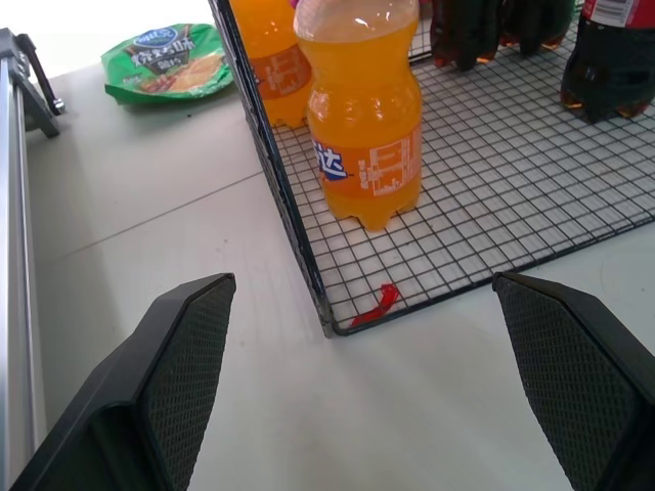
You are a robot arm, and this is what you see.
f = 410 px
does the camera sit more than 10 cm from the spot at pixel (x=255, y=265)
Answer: Yep
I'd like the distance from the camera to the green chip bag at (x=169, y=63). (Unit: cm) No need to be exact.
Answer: 43 cm
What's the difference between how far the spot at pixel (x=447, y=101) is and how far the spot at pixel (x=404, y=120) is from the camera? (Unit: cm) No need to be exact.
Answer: 14 cm
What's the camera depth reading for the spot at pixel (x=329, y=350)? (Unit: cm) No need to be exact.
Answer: 21 cm
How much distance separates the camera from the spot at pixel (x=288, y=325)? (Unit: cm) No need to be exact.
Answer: 22 cm
